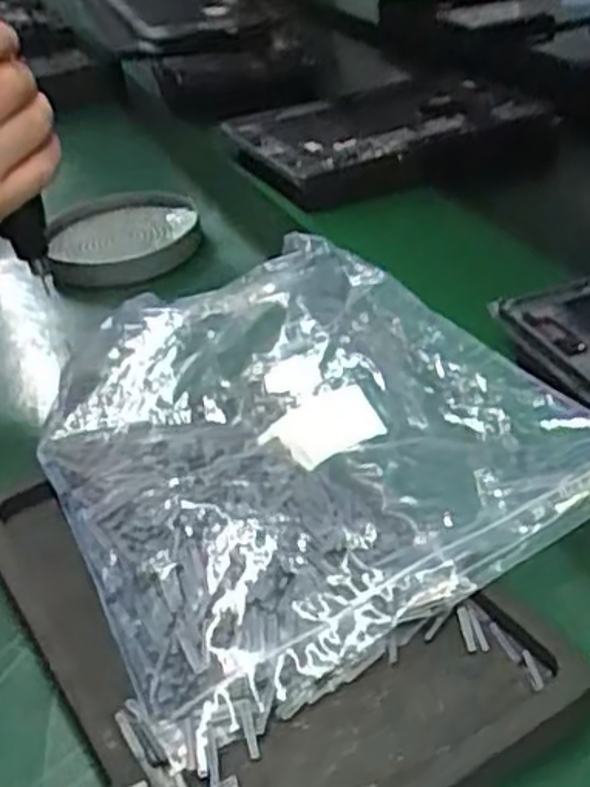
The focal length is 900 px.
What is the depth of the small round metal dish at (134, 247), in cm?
66.6
